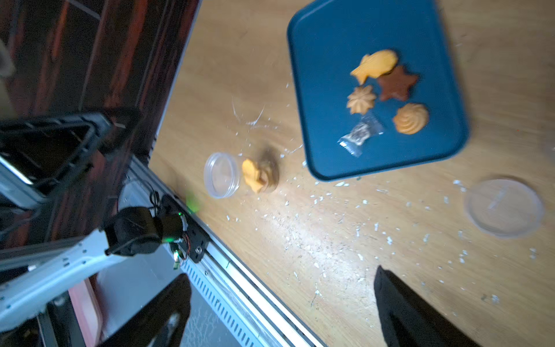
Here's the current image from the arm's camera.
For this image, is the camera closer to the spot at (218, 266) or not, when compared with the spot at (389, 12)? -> Nope.
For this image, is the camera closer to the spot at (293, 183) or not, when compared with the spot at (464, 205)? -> Nope.
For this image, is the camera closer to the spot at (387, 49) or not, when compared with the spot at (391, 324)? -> Nope.
